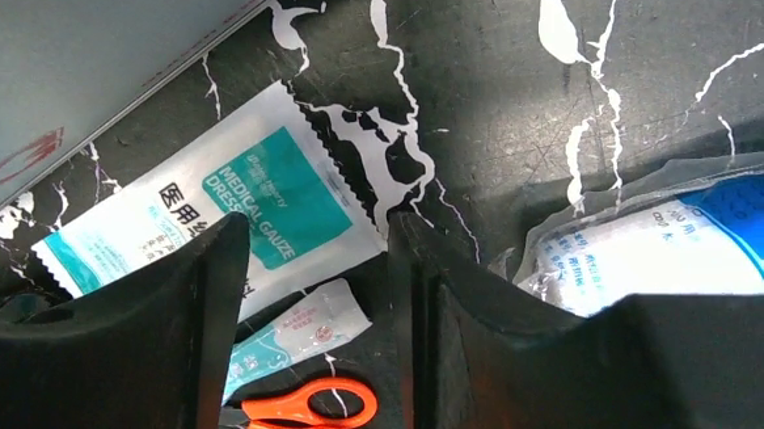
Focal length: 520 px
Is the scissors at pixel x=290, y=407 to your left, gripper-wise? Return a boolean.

True

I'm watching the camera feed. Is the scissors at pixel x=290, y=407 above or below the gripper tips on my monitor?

In the photo, the scissors at pixel x=290, y=407 is below the gripper tips.

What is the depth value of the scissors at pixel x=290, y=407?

Looks like 17.7 centimeters.

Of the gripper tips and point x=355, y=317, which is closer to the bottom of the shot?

Point x=355, y=317 is closer to the bottom edge than the gripper tips.

